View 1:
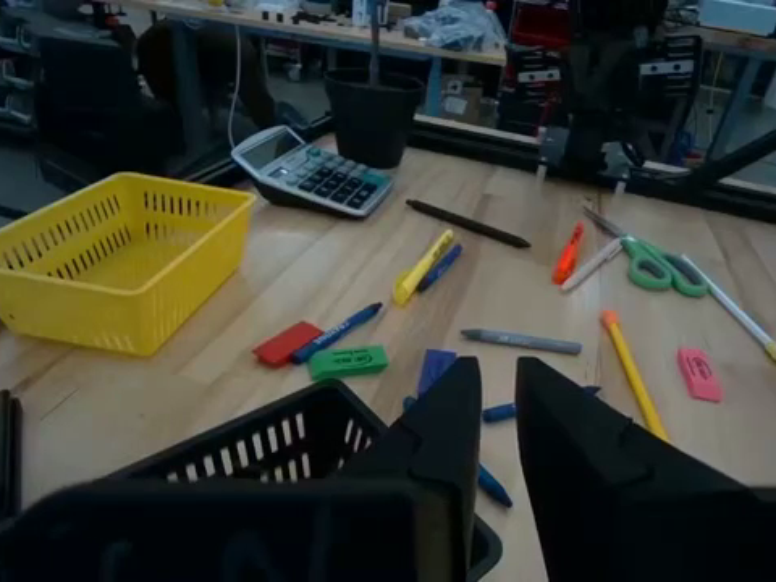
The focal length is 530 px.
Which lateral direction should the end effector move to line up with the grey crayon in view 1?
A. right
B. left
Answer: A. right
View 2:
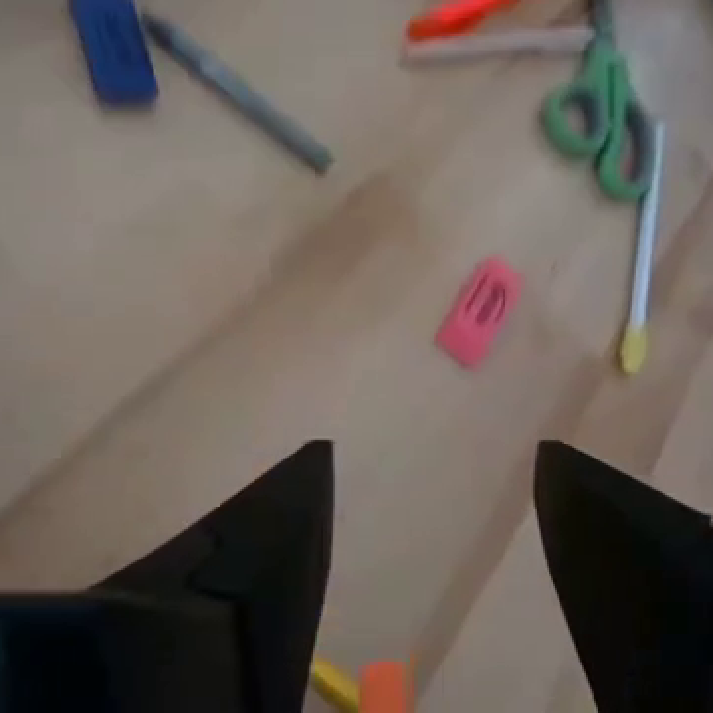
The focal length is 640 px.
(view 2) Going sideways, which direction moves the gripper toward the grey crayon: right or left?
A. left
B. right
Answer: A. left
